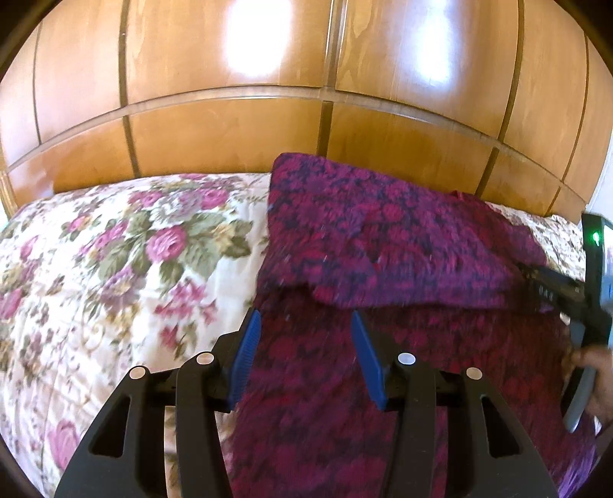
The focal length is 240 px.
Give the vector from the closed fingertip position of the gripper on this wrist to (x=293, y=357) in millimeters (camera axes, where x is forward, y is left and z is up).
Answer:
(13, 8, -31)

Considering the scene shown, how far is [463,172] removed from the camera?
41.1cm

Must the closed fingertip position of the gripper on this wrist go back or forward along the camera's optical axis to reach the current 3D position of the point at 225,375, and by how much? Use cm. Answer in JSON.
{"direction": "back", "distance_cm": 6.3}

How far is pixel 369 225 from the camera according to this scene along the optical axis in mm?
187

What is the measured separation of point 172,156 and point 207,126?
0.325 ft

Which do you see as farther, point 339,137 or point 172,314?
point 339,137

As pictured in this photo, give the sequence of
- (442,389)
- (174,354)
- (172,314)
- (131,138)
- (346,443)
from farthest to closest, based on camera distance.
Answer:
1. (131,138)
2. (172,314)
3. (174,354)
4. (346,443)
5. (442,389)

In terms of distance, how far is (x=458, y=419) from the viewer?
47mm

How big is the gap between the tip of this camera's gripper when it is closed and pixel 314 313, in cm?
4.0

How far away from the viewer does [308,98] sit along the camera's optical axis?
33.0 centimetres

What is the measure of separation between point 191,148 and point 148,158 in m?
0.109

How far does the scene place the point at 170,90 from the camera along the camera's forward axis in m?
0.294

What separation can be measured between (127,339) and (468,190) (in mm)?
651

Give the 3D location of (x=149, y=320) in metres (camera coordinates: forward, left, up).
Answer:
(0.169, 0.138, -0.057)

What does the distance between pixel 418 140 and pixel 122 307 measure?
1.693ft

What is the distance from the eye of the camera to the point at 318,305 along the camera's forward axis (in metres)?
0.175

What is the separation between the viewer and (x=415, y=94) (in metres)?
0.311

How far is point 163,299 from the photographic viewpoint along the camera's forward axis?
186 mm

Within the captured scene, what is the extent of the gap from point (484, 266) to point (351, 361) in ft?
0.473

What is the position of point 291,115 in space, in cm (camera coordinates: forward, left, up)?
(35.2, 2.5, 24.1)

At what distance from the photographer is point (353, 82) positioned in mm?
309

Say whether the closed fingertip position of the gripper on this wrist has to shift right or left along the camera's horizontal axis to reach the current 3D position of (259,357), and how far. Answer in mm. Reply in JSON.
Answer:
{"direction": "left", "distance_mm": 30}

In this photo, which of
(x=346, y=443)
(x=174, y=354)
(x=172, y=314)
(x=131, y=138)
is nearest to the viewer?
(x=346, y=443)

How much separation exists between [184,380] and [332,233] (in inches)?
5.62

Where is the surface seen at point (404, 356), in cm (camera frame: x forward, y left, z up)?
(7.3, -3.5, -3.5)

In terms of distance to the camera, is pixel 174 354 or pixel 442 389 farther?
pixel 174 354

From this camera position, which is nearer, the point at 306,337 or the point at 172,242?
the point at 306,337
